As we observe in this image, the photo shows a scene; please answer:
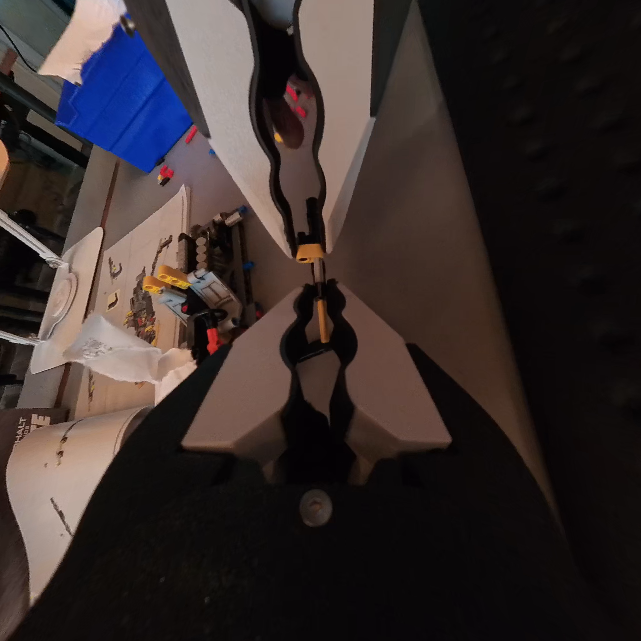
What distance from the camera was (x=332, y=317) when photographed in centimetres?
12.3

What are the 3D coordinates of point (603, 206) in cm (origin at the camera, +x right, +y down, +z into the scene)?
(10.8, -4.4, 10.3)

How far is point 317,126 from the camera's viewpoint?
115 mm

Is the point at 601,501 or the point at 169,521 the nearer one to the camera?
the point at 169,521

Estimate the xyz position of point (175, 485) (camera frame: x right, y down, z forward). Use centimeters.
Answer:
(-3.0, 3.5, 5.6)

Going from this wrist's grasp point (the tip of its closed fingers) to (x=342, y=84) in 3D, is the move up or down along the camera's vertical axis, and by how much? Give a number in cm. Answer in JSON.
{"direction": "up", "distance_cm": 7.2}

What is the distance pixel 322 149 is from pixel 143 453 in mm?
120

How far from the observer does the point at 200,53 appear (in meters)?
0.092

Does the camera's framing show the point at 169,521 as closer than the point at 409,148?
Yes

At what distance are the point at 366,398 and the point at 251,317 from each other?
0.475ft

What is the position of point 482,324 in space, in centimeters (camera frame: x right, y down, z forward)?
(8.0, 0.2, 13.2)

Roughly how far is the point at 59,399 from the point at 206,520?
0.459m

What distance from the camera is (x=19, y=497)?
25.0 centimetres

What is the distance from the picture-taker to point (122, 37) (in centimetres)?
27.3

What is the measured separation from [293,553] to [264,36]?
0.157 meters

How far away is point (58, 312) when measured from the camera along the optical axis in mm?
419

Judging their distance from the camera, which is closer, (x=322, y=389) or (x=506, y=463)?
(x=506, y=463)

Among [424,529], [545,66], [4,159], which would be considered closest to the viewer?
[424,529]

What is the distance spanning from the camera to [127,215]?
0.402 meters

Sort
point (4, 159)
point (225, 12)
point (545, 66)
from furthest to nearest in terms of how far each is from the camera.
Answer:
point (4, 159) > point (545, 66) > point (225, 12)

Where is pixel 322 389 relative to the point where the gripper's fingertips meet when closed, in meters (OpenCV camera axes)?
(0.001, 0.057, 0.015)

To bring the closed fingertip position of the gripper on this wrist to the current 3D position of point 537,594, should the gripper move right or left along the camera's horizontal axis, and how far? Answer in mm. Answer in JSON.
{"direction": "right", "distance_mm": 32}

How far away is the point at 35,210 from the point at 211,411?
4.130 m

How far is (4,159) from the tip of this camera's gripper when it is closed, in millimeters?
478

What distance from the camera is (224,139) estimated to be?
108mm

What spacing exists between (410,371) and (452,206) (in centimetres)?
11.7

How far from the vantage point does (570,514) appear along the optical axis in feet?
0.307
